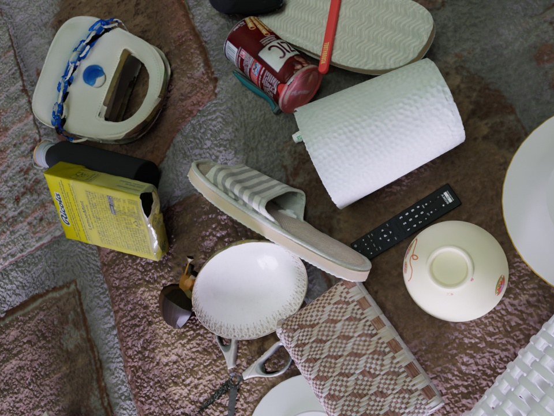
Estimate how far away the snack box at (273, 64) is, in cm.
69.6
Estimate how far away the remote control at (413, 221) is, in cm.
64.7
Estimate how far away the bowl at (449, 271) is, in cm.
58.9
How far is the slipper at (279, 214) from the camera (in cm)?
66.2
